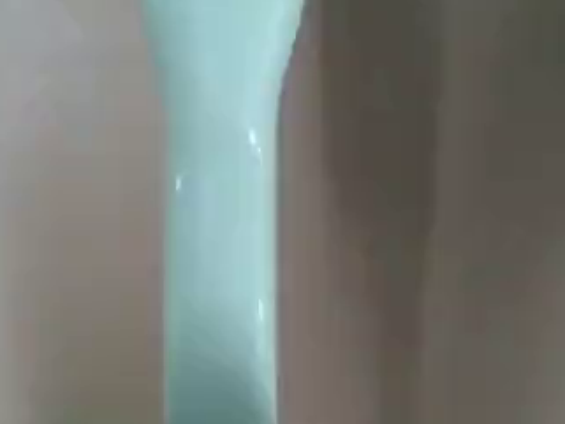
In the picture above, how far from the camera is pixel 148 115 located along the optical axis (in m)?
0.324

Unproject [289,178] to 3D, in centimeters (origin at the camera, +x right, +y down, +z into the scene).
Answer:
(0.3, -1.6, 33.9)

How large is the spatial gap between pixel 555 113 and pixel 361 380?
17.9 cm

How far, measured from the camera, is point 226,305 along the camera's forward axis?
5.21 inches

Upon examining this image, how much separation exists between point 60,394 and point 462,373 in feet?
0.775

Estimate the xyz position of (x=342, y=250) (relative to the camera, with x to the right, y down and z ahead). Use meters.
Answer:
(0.031, 0.020, 0.356)

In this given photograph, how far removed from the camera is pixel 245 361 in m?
0.133

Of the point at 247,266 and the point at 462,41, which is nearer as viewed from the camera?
the point at 247,266

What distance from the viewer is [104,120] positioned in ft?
1.068

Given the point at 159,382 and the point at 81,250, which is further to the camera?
the point at 159,382

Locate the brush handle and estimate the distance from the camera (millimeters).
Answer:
(217, 168), 131 millimeters

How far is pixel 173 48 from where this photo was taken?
0.130 meters

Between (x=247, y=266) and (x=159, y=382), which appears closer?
(x=247, y=266)

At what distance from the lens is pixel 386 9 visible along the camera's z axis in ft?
0.998

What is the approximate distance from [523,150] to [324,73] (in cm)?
10.5

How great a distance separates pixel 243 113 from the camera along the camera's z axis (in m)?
0.131

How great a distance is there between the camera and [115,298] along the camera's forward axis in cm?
36.9

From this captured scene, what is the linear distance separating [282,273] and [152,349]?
0.089 meters
